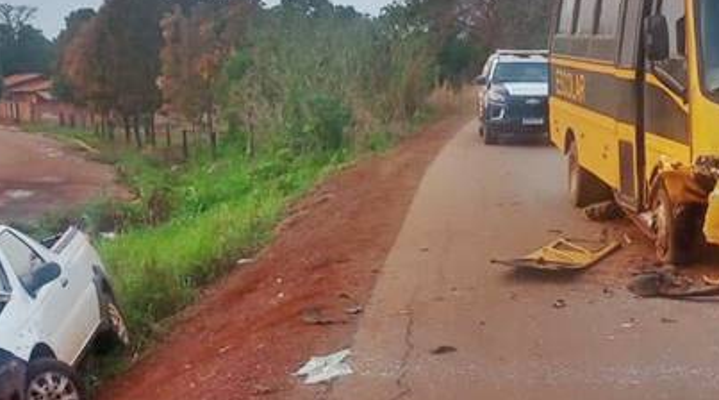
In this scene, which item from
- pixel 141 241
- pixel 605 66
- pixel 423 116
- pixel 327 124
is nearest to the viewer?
pixel 605 66

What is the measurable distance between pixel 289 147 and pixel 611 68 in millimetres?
18856

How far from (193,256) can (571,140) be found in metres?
4.82

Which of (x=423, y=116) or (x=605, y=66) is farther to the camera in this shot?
(x=423, y=116)

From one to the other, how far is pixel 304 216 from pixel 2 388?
29.6 ft

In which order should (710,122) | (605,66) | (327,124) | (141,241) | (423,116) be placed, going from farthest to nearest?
(423,116) > (327,124) > (141,241) > (605,66) > (710,122)

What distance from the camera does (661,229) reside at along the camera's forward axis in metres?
10.2

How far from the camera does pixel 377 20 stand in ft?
121

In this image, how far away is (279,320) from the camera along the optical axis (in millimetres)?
10125

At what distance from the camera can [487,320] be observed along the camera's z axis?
29.3 ft

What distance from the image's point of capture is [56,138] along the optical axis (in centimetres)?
7827

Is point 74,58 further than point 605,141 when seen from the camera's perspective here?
Yes

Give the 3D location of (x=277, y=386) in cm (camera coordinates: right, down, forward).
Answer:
(-49, 112, 779)

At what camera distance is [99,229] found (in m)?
29.2

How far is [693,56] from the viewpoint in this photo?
9.13 meters

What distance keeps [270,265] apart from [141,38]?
48.4 m

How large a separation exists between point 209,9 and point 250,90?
29807mm

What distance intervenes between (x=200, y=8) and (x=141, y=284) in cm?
5500

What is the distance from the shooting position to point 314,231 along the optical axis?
1543 cm

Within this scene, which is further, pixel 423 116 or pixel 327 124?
pixel 423 116

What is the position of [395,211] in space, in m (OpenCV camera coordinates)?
(0.45, 0.14, 15.73)

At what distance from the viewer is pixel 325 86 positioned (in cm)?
3070

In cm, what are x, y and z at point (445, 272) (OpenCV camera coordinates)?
(74, 63, 1098)
